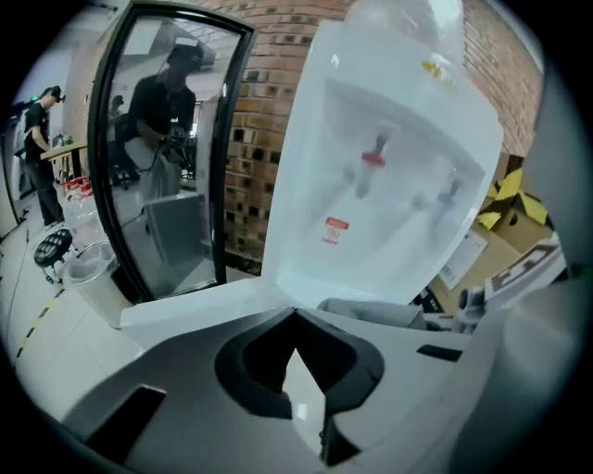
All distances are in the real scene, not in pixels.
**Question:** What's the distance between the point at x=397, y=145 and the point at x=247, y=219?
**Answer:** 58.8 centimeters.

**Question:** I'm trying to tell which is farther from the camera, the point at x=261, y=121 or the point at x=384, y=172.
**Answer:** The point at x=261, y=121.

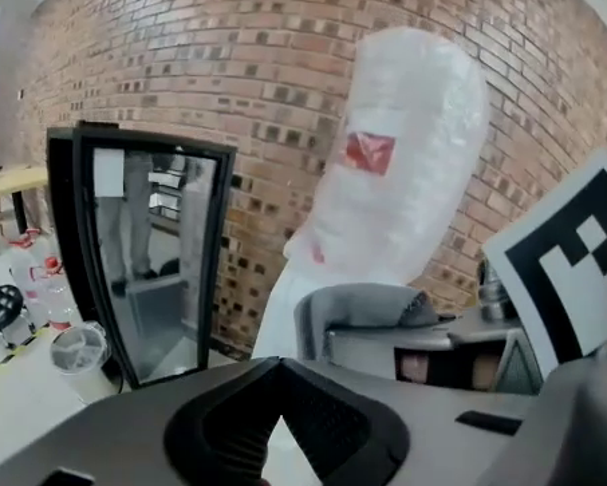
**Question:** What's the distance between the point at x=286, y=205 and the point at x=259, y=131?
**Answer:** 23.8 centimeters.

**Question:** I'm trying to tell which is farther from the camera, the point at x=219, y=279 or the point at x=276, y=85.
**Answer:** The point at x=219, y=279.

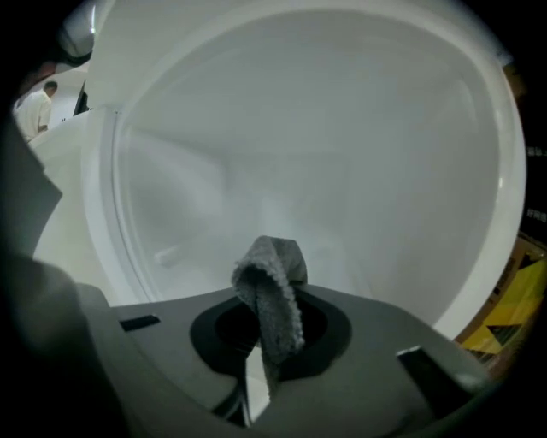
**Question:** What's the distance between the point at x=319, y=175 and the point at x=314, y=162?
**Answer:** 2.0 centimeters.

